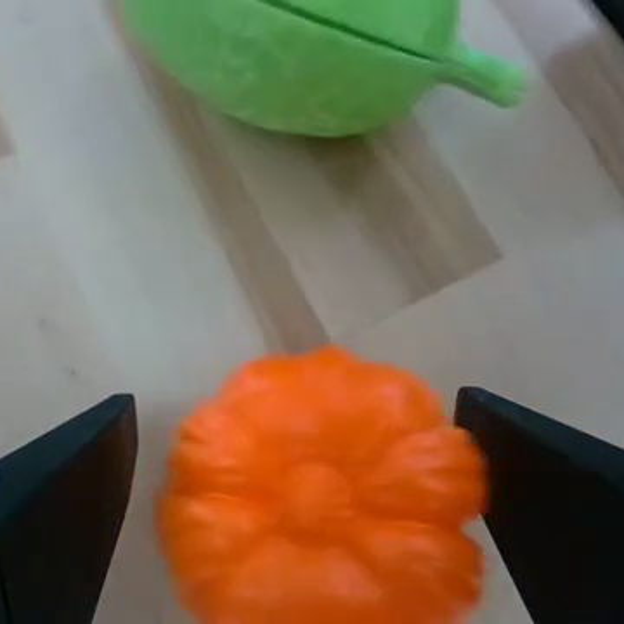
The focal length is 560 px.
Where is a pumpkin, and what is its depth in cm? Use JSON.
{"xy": [321, 477], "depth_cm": 8.0}
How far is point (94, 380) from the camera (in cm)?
11.9
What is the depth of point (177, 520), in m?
0.083
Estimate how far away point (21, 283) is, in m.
0.124
